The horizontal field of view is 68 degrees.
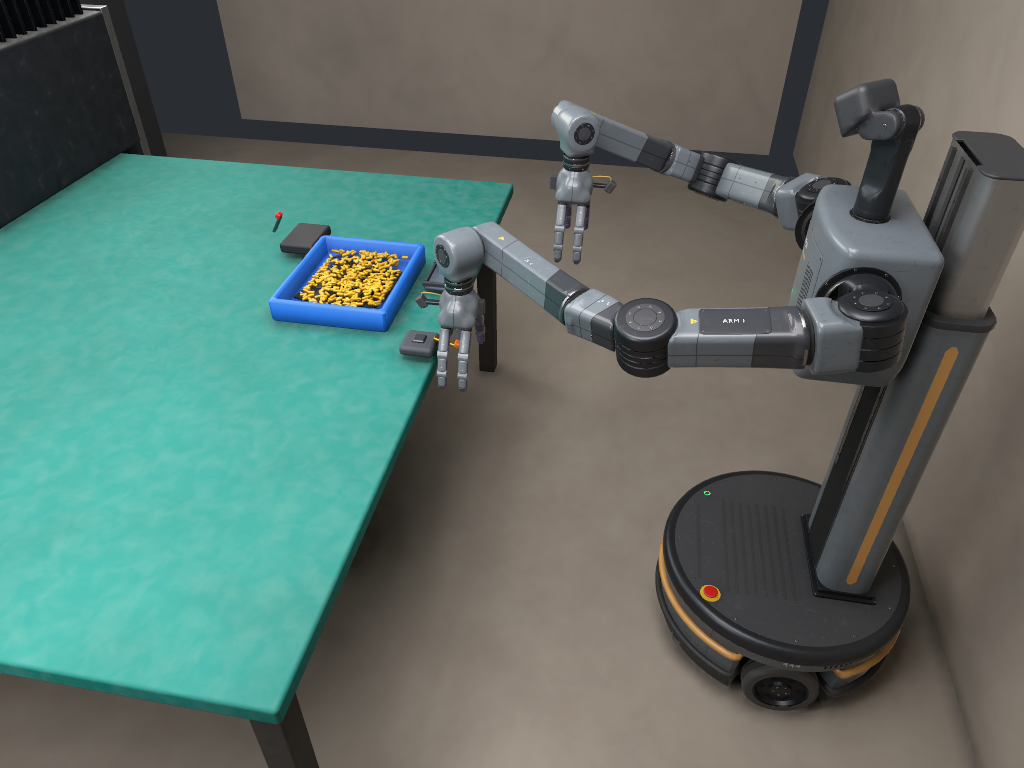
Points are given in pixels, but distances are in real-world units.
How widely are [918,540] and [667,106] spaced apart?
10.688 feet

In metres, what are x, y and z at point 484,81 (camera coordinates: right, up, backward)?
(-0.172, 1.893, -4.735)

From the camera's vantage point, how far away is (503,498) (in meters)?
2.386

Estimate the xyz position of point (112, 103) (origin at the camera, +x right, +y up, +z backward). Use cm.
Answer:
(-140.6, 98.7, -266.3)

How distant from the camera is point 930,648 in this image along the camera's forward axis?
6.466ft

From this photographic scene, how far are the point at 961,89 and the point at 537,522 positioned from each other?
1812mm

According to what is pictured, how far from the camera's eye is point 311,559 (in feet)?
4.227

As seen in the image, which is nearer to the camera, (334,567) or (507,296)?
(334,567)

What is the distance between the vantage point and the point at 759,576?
1.830 m

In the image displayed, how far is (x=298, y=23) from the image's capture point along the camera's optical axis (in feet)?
15.502

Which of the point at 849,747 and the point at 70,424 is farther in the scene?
the point at 849,747

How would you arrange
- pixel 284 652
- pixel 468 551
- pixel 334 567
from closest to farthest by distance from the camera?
pixel 284 652
pixel 334 567
pixel 468 551

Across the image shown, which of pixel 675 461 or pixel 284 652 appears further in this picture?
pixel 675 461

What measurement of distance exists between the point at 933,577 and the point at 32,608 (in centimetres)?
210.7

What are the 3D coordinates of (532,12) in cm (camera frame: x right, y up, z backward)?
(12.0, 218.2, -444.4)

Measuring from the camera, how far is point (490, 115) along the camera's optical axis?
4.858 meters

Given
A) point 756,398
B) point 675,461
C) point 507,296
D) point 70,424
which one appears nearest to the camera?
point 70,424

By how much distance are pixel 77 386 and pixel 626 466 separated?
1598 millimetres

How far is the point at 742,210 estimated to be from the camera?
406.3 cm

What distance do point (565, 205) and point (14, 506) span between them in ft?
4.093

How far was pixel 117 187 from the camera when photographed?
2.507 meters

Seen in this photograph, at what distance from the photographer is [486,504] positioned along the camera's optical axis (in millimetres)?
2365

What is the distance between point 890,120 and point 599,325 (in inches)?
22.40
